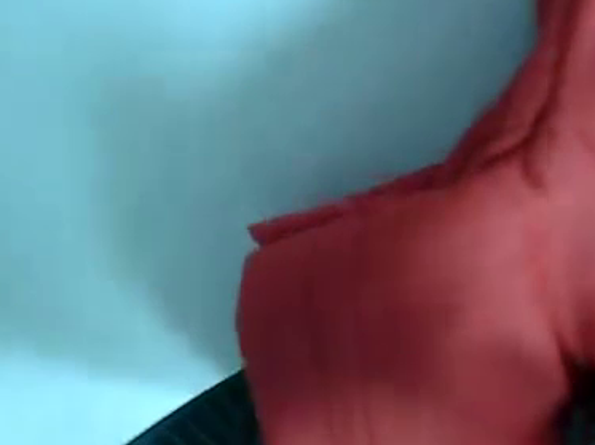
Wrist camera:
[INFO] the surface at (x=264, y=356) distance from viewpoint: 11 cm
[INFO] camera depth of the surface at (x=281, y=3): 10 cm
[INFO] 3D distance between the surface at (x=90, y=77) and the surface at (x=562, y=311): 8 cm
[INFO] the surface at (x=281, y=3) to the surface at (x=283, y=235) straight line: 3 cm
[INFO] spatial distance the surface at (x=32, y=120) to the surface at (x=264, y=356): 5 cm
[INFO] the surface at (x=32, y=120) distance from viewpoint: 10 cm
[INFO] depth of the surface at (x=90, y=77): 10 cm
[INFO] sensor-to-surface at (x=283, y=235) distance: 11 cm
